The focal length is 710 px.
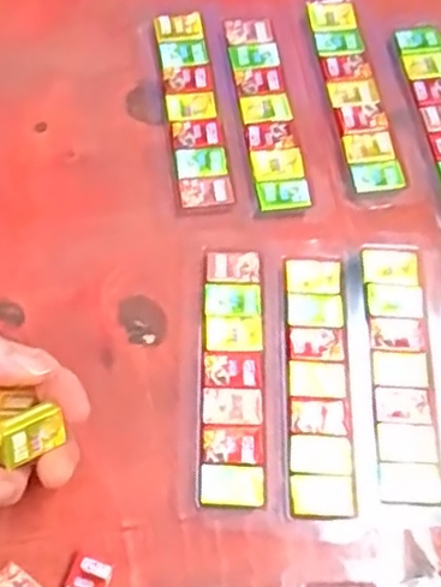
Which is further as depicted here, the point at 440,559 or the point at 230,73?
the point at 230,73

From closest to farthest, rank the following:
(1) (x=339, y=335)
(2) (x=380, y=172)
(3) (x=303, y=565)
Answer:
(3) (x=303, y=565), (1) (x=339, y=335), (2) (x=380, y=172)

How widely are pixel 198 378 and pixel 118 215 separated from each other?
0.10 m

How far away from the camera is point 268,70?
389mm

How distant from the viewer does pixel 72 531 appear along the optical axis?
0.942 ft

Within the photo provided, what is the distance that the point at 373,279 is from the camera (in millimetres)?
341

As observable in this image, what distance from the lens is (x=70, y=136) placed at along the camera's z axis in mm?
369

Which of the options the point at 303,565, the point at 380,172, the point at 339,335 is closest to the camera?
the point at 303,565

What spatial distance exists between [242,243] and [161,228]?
40 mm

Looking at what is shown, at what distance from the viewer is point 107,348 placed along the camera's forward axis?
32.1 centimetres

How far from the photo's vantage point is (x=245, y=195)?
0.36 m

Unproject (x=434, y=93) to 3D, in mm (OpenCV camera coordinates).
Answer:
(114, -107, 393)

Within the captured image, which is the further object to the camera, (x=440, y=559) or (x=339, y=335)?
(x=339, y=335)

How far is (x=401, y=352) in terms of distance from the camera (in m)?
0.33

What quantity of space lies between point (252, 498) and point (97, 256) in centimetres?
13.7

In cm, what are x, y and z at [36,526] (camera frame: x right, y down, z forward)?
(-7.7, 9.8, 28.6)

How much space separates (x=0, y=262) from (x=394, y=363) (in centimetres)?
19.1

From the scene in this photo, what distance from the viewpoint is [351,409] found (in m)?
0.31

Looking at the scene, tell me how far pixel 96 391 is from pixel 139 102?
0.16 m

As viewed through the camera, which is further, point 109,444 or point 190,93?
point 190,93

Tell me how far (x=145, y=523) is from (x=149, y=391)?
5.7cm

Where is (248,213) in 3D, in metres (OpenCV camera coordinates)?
(0.013, -0.039, 0.352)

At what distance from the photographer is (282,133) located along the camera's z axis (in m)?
0.37
